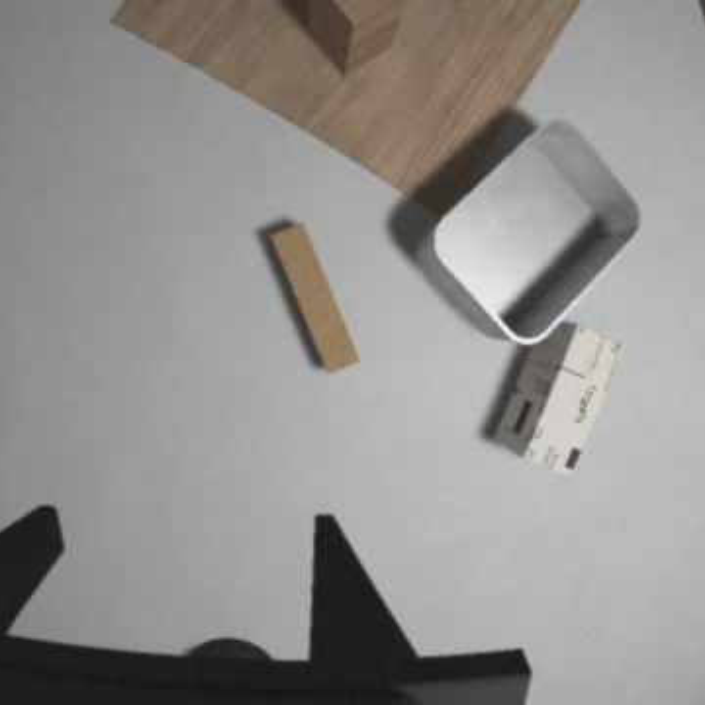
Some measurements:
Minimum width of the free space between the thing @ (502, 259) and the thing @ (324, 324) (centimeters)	7.4
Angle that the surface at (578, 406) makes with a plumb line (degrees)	90
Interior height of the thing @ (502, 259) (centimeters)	6.8
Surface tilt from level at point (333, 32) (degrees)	90
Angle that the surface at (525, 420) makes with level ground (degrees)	90
